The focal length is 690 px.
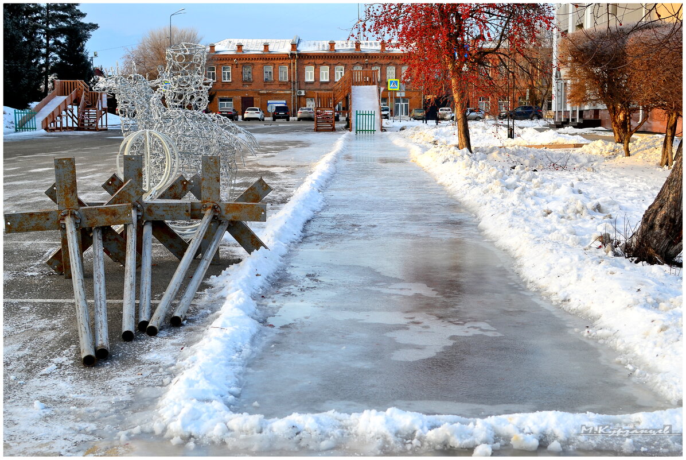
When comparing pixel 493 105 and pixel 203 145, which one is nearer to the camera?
pixel 203 145

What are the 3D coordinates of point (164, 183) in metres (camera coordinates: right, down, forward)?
(-2.11, -0.55, 8.22)

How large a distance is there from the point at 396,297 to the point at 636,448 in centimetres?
294

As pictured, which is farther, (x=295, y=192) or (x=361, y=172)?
(x=361, y=172)

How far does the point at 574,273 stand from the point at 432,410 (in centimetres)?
298

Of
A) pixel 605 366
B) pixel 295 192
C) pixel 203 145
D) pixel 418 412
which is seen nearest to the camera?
pixel 418 412

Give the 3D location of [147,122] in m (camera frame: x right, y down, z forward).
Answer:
(-2.71, -1.49, 9.59)

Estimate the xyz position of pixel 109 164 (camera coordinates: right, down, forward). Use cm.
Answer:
(-651, -183, 1934)

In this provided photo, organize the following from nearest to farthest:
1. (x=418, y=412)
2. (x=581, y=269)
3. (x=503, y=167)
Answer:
(x=418, y=412), (x=581, y=269), (x=503, y=167)

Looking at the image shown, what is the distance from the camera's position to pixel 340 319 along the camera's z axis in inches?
216

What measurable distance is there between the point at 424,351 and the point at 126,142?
5407mm

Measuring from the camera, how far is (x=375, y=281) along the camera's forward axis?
6664 millimetres

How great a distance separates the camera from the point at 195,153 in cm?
935

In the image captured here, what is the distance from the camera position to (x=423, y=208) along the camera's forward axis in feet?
36.3

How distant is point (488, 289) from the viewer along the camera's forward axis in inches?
251

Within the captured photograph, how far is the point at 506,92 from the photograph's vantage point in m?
19.2

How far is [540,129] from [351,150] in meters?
17.5

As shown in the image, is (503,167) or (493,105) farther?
(493,105)

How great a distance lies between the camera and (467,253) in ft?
25.7

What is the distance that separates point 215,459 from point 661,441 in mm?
2188

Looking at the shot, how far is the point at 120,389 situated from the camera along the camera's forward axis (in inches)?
161

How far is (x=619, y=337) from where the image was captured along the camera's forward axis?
16.0 feet

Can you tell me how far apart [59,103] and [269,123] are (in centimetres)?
1843
